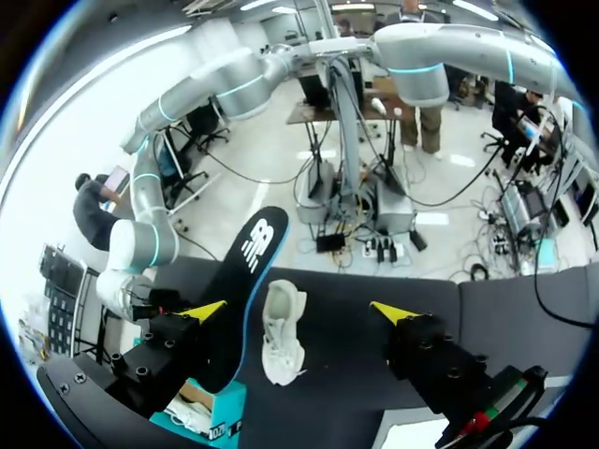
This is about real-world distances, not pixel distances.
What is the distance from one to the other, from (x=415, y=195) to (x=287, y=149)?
156.3cm

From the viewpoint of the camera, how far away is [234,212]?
1.92 m

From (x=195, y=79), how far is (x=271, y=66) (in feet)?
0.78

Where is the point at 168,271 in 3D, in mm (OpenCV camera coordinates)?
(-596, 192, 735)

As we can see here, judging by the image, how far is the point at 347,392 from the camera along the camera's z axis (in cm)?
37.3

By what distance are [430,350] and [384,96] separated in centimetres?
154.5

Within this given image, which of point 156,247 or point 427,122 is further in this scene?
point 427,122

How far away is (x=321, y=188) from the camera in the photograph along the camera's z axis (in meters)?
1.30

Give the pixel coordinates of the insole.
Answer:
(238, 298)

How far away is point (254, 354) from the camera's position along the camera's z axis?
1.594 feet

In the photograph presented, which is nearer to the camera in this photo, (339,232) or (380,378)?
(380,378)

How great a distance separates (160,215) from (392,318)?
49.8 centimetres

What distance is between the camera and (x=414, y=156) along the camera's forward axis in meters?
1.68

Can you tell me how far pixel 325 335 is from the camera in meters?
0.48

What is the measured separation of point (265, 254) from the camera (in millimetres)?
207

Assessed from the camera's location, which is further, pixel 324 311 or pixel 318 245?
pixel 318 245

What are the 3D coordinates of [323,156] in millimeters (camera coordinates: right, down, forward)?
(249, -774, 2001)

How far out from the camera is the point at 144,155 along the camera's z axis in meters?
0.41
